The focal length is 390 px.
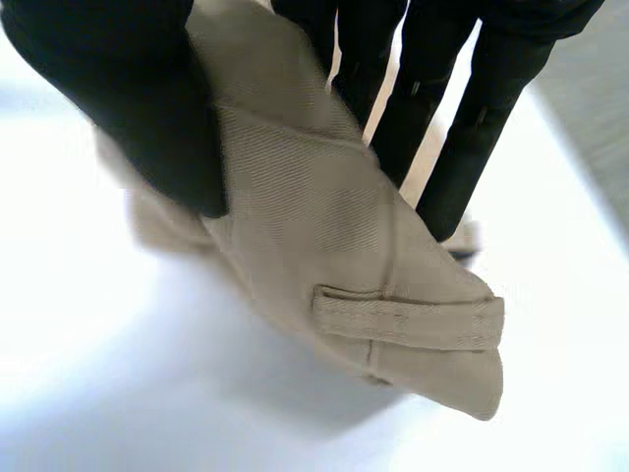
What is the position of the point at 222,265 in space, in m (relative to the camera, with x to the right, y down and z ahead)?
(-0.058, 0.022, 0.254)

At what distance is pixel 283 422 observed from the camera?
0.229m

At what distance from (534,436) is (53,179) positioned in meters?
0.406

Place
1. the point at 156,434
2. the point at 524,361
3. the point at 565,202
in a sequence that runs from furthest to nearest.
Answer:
1. the point at 565,202
2. the point at 524,361
3. the point at 156,434

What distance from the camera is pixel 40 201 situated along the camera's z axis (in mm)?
226

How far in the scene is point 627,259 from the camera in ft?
1.847

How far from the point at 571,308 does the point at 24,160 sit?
0.525 metres

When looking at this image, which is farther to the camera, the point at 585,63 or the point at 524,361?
the point at 585,63

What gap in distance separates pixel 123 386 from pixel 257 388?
0.243 feet

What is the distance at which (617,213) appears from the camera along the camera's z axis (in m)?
0.608

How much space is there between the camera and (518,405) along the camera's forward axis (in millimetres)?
327

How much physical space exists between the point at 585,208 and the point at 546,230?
5.48 inches

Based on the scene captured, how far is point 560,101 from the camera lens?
67.0 centimetres

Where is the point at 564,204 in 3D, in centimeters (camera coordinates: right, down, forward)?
(35.5, -4.0, 53.8)

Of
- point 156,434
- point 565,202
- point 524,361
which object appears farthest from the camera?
point 565,202

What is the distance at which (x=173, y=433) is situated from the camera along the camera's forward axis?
20.8cm

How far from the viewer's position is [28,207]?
22.2cm

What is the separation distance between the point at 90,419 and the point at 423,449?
205 mm

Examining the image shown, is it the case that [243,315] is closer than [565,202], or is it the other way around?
[243,315]

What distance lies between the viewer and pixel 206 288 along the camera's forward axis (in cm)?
24.4

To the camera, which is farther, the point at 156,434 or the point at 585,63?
the point at 585,63

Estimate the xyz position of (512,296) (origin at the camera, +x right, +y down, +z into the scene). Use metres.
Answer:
(0.205, 0.065, 0.391)

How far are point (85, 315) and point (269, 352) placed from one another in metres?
0.107
